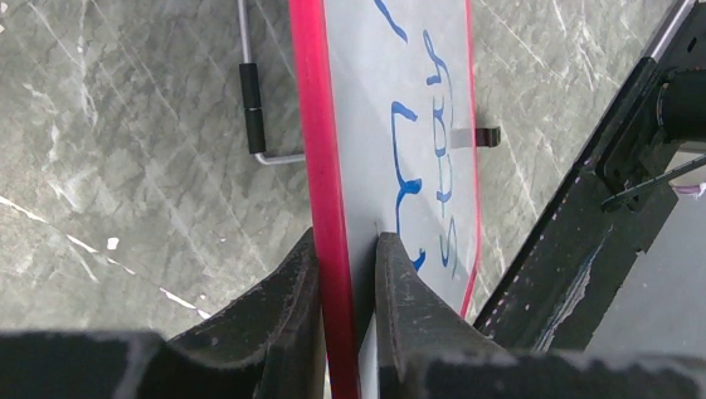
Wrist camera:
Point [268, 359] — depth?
6.5 centimetres

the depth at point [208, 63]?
31.3 centimetres

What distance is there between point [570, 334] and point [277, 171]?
30.3 centimetres

